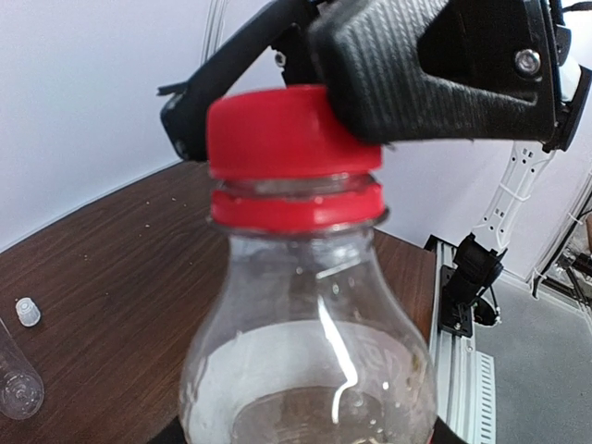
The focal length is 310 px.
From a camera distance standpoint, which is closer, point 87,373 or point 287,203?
point 287,203

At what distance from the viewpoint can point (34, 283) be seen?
353 millimetres

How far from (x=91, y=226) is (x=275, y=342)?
23.36 inches

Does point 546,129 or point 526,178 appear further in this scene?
point 526,178

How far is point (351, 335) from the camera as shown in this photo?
0.190 ft

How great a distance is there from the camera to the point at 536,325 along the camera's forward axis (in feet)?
1.754

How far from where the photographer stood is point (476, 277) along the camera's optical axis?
475 mm

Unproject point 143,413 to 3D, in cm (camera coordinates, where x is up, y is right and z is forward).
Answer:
(-19.9, -17.6, 27.2)

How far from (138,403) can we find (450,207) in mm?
724

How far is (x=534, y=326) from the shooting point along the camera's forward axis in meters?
0.529

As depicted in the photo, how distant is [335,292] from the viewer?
0.059 m

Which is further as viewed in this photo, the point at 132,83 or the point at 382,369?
the point at 132,83

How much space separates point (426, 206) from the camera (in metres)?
0.716

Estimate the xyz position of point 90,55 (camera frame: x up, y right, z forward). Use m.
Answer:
(0.338, -0.411, 0.436)

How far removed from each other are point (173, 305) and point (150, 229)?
0.632 ft

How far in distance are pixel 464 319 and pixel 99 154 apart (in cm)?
80.8

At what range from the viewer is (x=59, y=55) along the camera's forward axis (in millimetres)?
375

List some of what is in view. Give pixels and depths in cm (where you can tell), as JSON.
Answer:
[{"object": "white cap", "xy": [28, 312]}, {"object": "red cap", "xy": [282, 129], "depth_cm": 5.0}, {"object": "bottle", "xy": [310, 351], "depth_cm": 5.6}]
